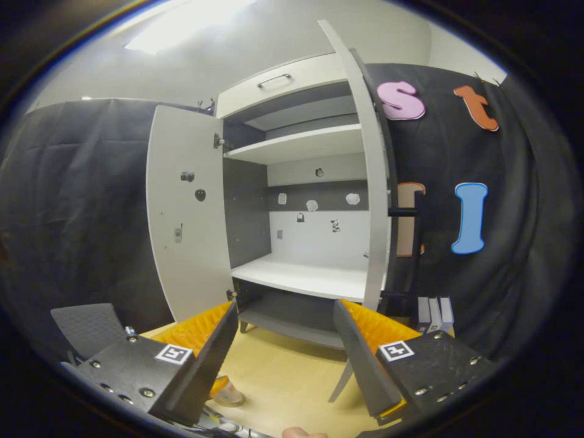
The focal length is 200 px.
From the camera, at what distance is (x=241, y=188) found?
63.1 cm

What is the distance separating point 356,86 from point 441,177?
62.1 cm

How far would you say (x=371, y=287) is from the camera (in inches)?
6.70

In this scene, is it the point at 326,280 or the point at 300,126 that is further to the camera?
the point at 300,126

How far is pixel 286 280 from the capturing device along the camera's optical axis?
0.544 m

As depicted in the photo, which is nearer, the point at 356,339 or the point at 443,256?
the point at 356,339

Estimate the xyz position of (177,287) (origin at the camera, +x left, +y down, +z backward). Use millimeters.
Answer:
(299, 204, -412)

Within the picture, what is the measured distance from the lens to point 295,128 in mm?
648

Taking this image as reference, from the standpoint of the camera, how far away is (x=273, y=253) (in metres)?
0.789

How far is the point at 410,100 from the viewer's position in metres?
0.516

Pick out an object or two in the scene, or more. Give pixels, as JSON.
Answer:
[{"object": "grey chair", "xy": [88, 322]}]

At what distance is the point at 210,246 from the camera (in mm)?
517

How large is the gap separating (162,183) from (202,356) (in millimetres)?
457

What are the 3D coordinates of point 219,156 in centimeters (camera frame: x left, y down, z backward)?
(22.2, -22.1, -53.8)

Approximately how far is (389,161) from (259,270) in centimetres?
52.1

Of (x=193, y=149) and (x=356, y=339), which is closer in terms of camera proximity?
(x=356, y=339)

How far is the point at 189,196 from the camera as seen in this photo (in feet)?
1.505

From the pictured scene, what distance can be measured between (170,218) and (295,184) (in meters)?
0.445
